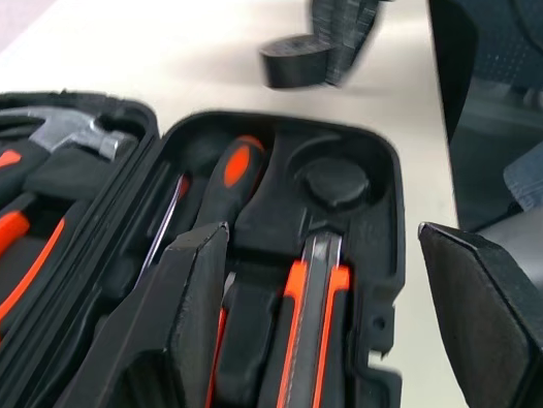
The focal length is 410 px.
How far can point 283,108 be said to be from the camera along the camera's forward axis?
0.301 metres

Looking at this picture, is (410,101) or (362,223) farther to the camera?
(410,101)

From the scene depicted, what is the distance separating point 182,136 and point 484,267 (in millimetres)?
212

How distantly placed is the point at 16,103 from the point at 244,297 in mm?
220

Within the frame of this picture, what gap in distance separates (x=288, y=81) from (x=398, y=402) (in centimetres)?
16.8

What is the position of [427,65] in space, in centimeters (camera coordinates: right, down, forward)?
(12.7, -11.3, 32.8)

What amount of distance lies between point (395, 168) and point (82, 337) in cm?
17.2

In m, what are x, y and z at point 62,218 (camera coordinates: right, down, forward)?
(-0.115, 0.008, 0.228)

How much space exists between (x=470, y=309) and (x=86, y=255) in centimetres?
17.6

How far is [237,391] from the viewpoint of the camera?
162mm

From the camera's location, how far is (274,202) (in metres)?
0.218

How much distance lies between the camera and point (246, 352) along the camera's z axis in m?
0.168

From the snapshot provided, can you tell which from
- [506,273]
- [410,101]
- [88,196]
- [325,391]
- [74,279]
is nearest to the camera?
[506,273]

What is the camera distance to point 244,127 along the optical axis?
0.261 metres

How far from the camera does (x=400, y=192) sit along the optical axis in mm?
210

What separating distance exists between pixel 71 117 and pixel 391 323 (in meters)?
0.238

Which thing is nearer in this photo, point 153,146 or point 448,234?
point 448,234

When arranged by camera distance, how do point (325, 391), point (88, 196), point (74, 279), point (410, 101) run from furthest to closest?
point (410, 101)
point (88, 196)
point (74, 279)
point (325, 391)

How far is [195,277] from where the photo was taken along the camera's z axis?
0.073 metres

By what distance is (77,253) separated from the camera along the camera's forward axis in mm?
196

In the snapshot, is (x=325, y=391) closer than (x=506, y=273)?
No

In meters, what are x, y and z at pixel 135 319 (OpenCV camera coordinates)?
(-0.021, 0.018, 0.065)

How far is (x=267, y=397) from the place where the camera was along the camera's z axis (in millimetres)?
161
